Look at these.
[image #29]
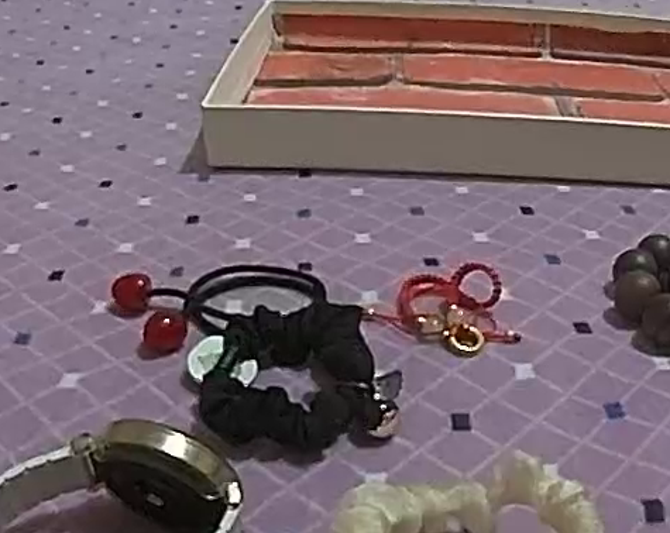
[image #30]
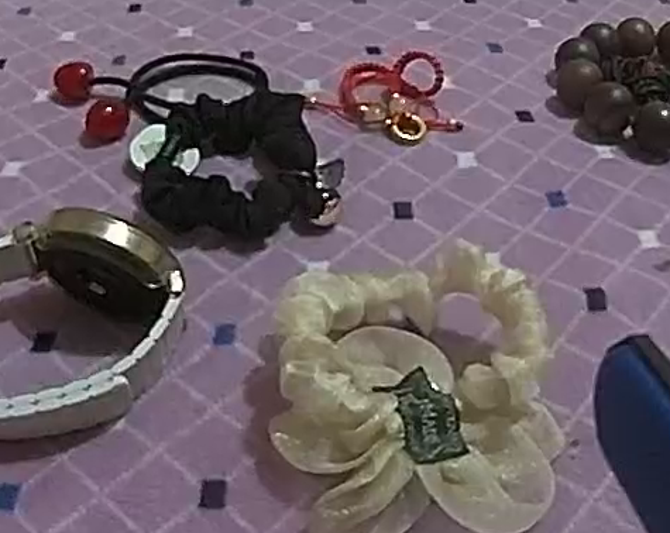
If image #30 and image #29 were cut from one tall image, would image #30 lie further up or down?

Down.

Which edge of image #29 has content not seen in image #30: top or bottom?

Top.

